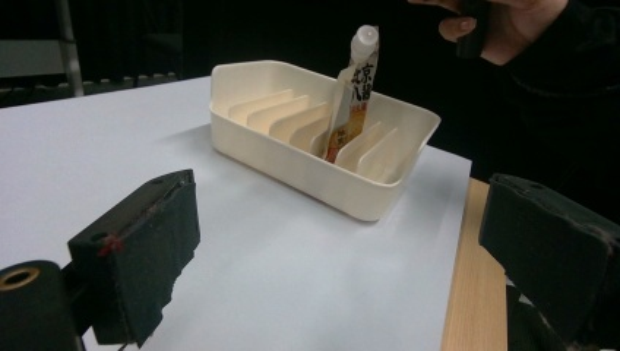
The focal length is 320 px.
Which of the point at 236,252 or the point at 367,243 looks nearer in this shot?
the point at 236,252

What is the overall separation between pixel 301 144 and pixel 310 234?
94 mm

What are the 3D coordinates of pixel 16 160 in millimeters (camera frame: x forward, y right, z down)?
(287, -267, -14)

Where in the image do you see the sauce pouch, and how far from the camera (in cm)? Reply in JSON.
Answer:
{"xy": [351, 94], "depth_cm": 29.5}

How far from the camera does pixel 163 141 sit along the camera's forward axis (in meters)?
0.37

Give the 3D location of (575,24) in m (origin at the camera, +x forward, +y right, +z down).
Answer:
(0.264, 0.222, -0.127)

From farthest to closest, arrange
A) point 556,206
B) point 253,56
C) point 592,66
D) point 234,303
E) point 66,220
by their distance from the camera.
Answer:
1. point 253,56
2. point 592,66
3. point 66,220
4. point 234,303
5. point 556,206

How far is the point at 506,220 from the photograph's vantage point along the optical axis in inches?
2.79

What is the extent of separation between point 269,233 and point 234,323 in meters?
0.09

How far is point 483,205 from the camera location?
1.369ft

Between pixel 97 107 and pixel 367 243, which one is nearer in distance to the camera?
pixel 367 243

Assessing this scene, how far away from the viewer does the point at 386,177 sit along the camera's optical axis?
1.286 feet

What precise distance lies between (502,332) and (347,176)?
0.570 feet

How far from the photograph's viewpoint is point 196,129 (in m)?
0.41

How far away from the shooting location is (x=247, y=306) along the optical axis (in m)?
0.21

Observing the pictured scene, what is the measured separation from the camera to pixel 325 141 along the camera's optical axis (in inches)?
12.85

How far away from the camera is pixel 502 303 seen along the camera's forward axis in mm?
274
